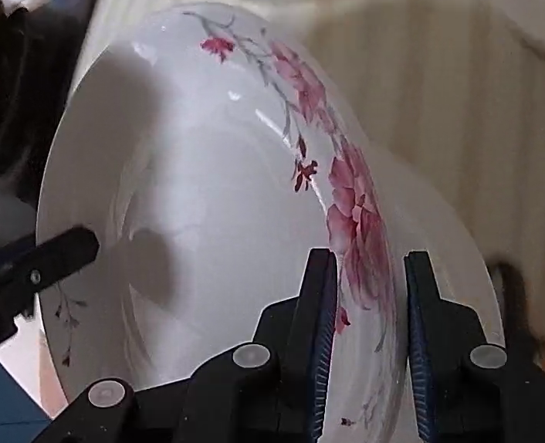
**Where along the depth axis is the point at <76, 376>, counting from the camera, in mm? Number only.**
202

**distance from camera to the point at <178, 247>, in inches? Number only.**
7.6

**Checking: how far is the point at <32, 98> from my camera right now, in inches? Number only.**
18.2

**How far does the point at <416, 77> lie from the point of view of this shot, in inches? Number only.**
8.6

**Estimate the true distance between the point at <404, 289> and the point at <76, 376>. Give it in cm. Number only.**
16.4

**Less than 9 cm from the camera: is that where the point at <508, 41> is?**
no

